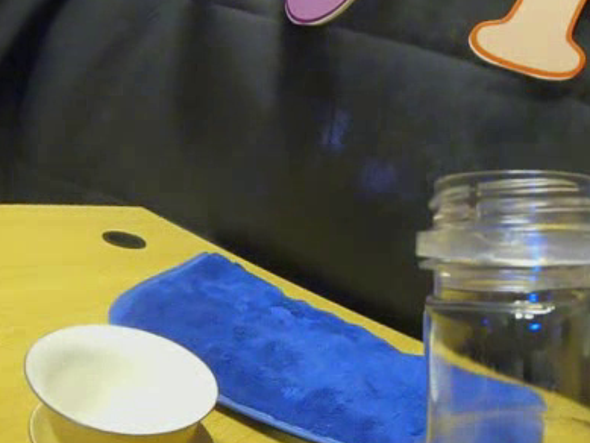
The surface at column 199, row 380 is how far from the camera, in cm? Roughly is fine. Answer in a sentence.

Relative to the camera, the surface at column 199, row 380 sits at a depth of 24 centimetres.

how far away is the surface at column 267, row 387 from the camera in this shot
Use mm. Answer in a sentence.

In camera coordinates, the surface at column 267, row 387 has a depth of 329 millimetres.

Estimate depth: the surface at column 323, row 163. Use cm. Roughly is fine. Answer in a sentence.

The surface at column 323, row 163 appears at a camera distance of 55 centimetres.

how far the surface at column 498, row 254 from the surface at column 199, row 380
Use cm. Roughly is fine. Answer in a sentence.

distance from the surface at column 498, row 254 to the surface at column 199, row 380 is roughly 21 centimetres

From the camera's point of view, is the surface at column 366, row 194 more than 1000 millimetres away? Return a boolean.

false

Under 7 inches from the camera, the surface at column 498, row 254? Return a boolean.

true

